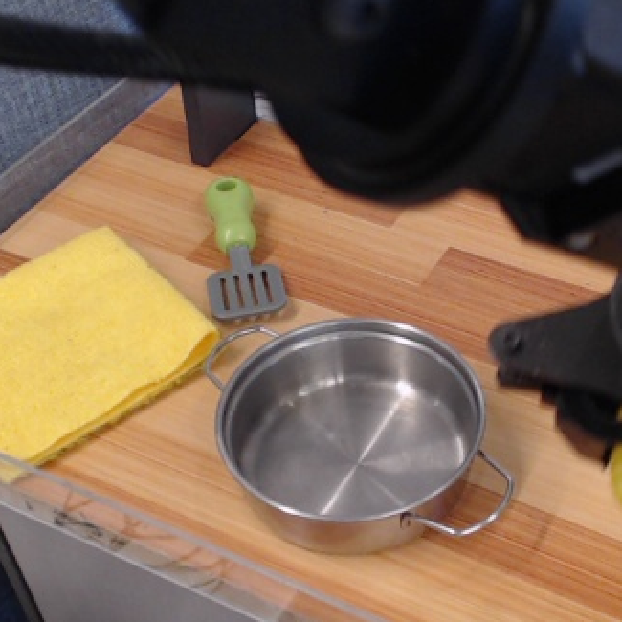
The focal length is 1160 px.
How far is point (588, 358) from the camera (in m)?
0.30
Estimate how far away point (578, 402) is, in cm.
31.2
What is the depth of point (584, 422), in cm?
31.2
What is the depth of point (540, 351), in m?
0.30
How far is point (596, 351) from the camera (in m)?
0.30
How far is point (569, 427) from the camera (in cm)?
31.7
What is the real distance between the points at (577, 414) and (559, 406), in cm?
0.5
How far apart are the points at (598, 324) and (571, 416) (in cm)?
2.7
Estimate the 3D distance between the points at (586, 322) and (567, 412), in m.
0.03
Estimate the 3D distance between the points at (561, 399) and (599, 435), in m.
0.02
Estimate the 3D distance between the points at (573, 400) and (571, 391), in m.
0.003
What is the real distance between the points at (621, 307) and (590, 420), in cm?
6.1
